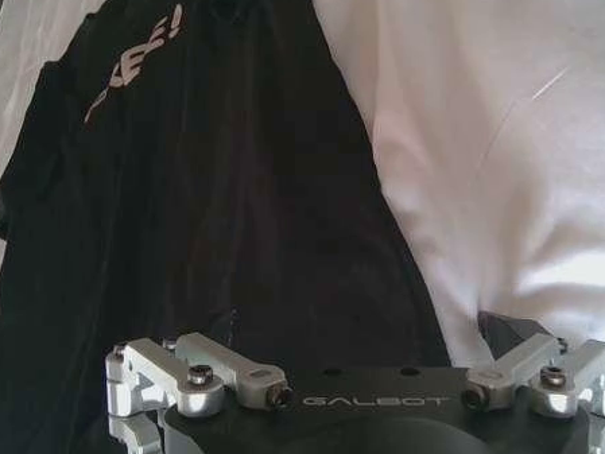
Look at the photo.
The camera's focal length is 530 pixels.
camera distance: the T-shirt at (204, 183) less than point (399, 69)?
no

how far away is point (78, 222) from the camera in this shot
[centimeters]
50.7cm

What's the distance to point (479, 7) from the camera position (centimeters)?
25.2cm

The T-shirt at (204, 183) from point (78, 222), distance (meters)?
0.179m

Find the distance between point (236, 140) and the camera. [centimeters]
37.9cm

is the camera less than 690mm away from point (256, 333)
yes

